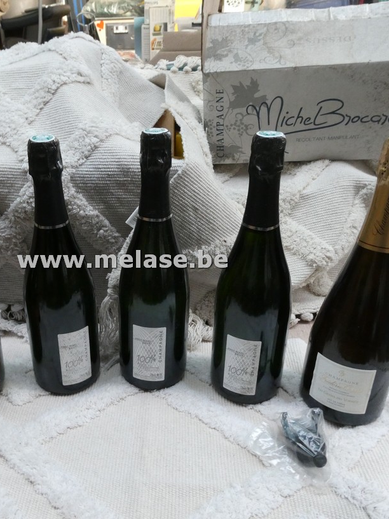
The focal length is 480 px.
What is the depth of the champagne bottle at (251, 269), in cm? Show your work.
Edge pixels: (264, 131), (245, 405)
Physical size ~ 31.4 cm
Size in the image = sqrt((264 - 245)**2 + (405 - 131)**2) = 275 px
Depth = focal length * physical size / size in the image = 480 * 31.4 / 275 = 54.8 cm
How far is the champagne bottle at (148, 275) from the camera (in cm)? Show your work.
Edge pixels: (152, 128), (152, 391)
Physical size ~ 31.5 cm
Size in the image = 391 - 128 = 263 px
Depth = focal length * physical size / size in the image = 480 * 31.5 / 263 = 57.5 cm
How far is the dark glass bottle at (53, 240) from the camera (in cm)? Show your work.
Edge pixels: (41, 136), (70, 395)
Physical size ~ 31.3 cm
Size in the image = sqrt((70 - 41)**2 + (395 - 136)**2) = 261 px
Depth = focal length * physical size / size in the image = 480 * 31.3 / 261 = 57.6 cm
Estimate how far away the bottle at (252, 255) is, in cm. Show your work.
Edge pixels: (264, 131), (245, 404)
Physical size ~ 31.4 cm
Size in the image = sqrt((264 - 245)**2 + (404 - 131)**2) = 274 px
Depth = focal length * physical size / size in the image = 480 * 31.4 / 274 = 55.0 cm
